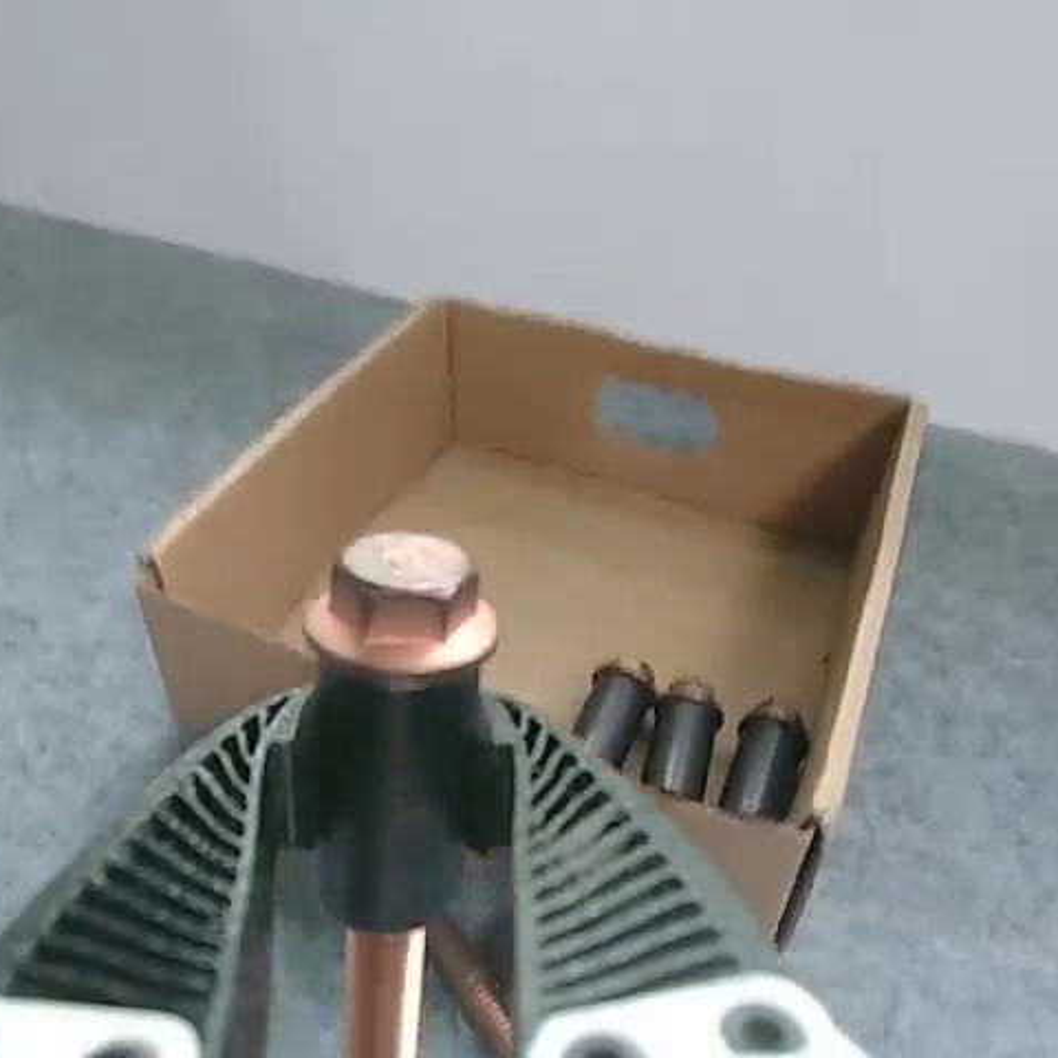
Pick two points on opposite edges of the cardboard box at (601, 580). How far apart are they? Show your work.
Real size ≈ 18.9 cm
Endpoints: (247, 450), (867, 679)
Size in pixels = √((867 - 247)² + (679 - 450)²) = 661 px
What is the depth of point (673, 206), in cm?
46.5
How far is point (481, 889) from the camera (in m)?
0.28
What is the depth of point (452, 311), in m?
0.40
